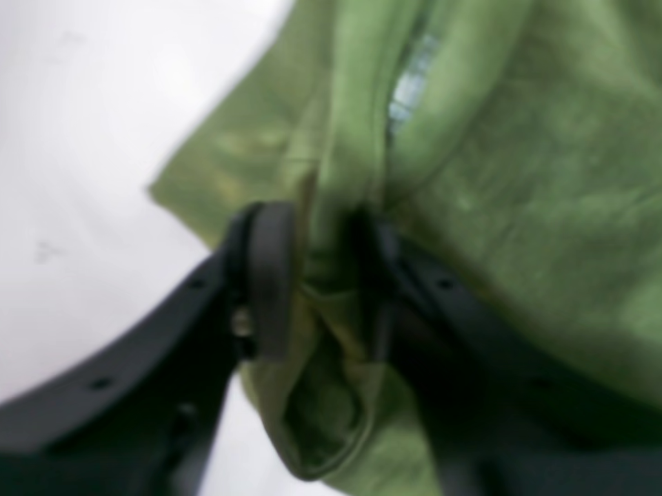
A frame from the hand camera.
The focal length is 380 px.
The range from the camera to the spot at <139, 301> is 17 cm.
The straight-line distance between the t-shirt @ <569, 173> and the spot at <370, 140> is 6 cm.
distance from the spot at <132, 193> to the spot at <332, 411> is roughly 14 cm
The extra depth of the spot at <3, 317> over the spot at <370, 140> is 8 cm.
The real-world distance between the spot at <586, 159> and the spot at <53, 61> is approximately 26 cm.
